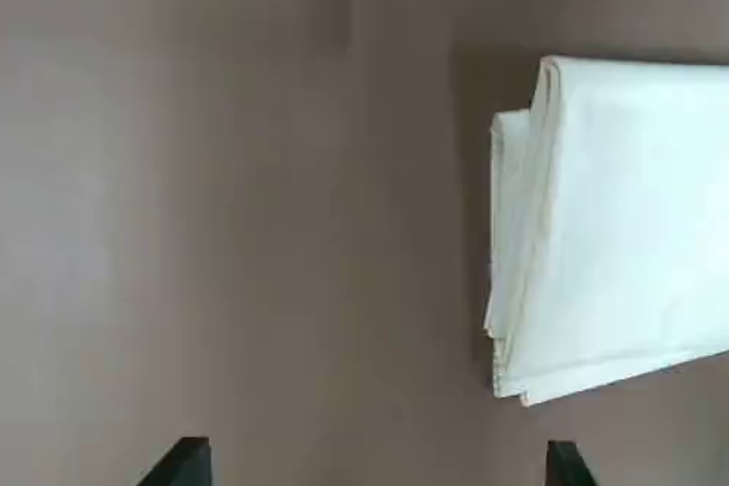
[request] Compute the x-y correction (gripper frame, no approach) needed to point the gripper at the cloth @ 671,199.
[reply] 206 millimeters to the right / 63 millimeters up
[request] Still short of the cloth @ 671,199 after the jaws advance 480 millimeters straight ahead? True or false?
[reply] false
